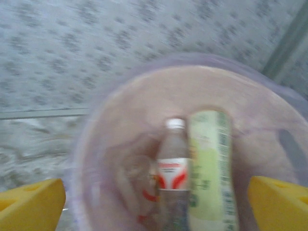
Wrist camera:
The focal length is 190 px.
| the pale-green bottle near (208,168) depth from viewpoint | 264 mm |
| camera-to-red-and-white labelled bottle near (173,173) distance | 292 mm |
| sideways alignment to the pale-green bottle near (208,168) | Right: 75 mm |
